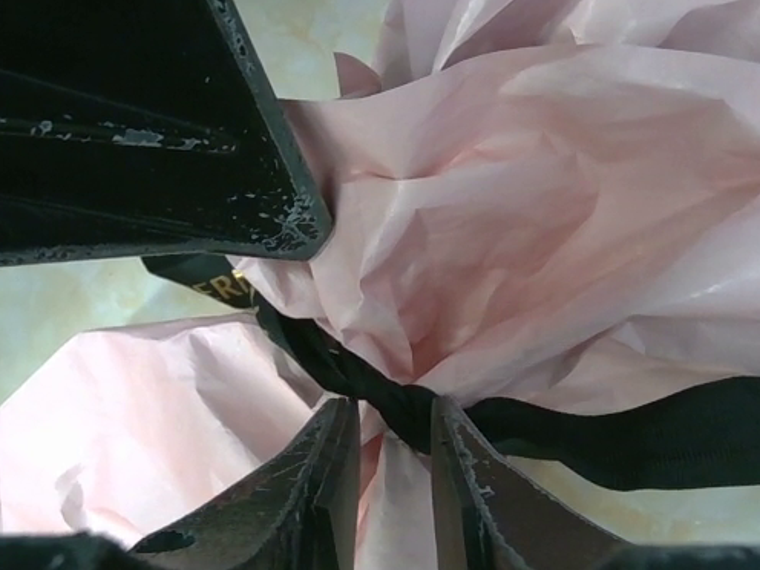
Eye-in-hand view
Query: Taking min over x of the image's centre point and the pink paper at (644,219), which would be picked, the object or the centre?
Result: The centre
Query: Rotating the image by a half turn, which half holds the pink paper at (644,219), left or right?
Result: Left
